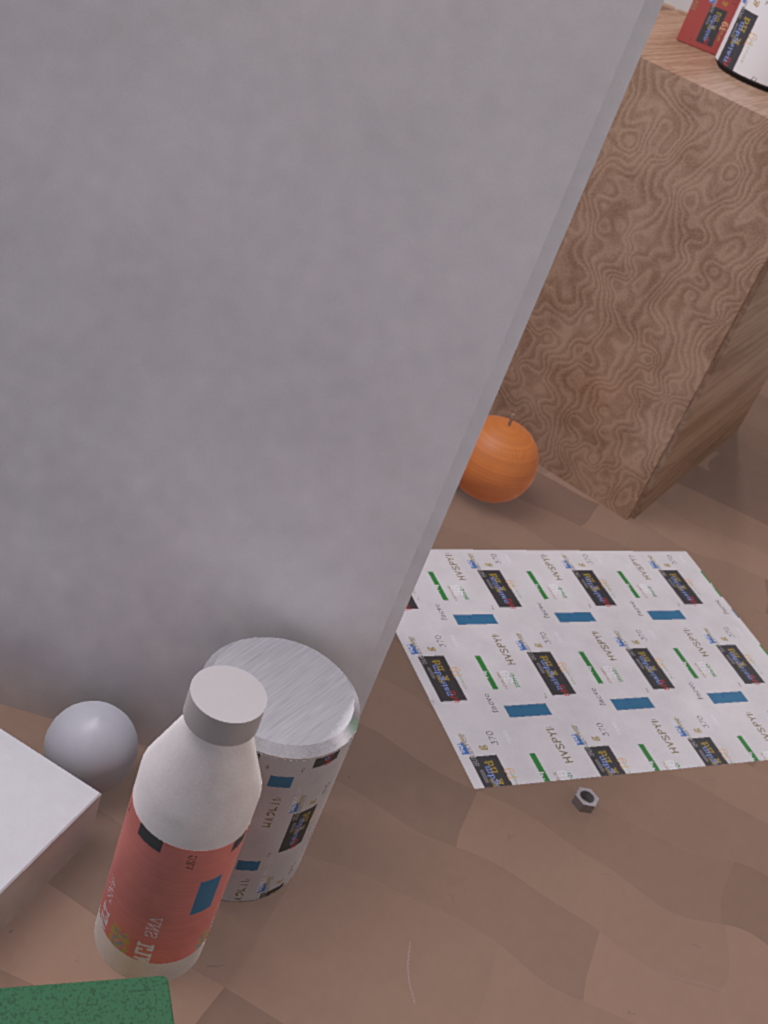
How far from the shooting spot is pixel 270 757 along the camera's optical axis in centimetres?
50.2

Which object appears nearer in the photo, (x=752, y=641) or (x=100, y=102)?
(x=100, y=102)

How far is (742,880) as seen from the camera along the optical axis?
68.0 centimetres

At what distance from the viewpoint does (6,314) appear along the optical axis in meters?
0.491

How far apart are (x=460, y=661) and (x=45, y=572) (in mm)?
293

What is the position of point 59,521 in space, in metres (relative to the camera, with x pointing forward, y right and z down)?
(0.547, -0.150, 0.004)

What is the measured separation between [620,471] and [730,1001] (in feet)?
1.468

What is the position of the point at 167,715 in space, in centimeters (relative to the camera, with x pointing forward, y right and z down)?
(60.9, -11.1, 10.5)

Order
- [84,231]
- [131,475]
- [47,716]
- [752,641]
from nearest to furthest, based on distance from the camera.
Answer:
[84,231] < [131,475] < [47,716] < [752,641]

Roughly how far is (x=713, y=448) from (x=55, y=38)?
81.0 centimetres

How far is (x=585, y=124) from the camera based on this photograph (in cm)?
42.7

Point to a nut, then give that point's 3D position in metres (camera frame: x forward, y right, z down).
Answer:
[587, 797], at (0.691, 0.119, 0.167)

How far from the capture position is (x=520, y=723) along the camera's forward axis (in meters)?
0.728

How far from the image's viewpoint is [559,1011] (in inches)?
22.51

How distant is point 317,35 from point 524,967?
17.22 inches

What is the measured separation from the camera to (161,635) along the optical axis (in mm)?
580

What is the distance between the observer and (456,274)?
0.463 metres

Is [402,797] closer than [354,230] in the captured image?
No
